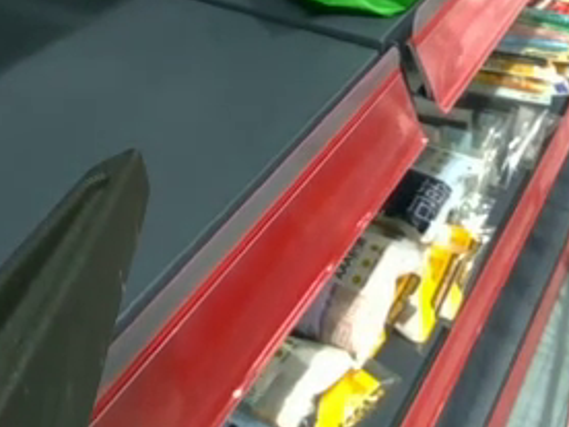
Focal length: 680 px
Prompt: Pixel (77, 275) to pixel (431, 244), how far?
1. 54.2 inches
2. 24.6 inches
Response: 2

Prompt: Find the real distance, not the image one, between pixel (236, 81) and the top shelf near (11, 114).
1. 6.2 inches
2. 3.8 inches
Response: 2

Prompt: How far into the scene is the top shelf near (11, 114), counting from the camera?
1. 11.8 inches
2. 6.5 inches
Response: 1

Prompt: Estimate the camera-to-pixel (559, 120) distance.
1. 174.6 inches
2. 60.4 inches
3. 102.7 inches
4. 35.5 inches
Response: 4

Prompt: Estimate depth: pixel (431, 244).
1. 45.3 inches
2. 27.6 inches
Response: 2

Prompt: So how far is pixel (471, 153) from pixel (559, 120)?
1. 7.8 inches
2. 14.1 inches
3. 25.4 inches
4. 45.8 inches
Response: 1

